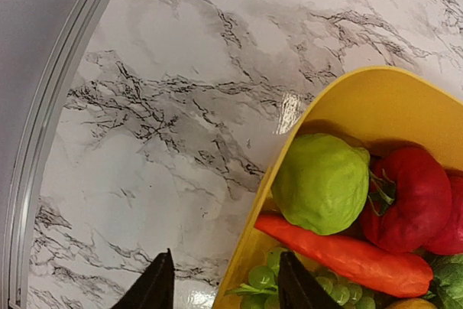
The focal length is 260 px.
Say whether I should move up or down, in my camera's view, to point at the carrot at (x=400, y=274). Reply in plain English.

Down, in the image.

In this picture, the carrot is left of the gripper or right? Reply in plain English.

My answer: right.

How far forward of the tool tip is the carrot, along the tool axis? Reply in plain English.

The carrot is 1.0 inches ahead.

